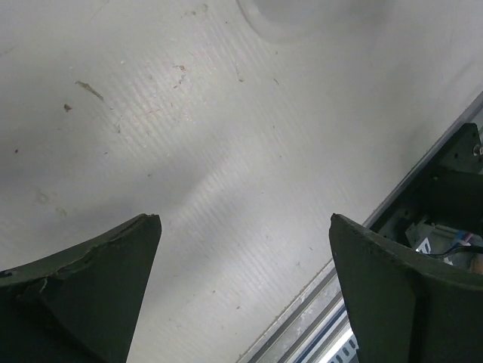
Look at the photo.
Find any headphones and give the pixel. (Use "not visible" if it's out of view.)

not visible

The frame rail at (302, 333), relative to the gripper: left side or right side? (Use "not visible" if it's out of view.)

Right.

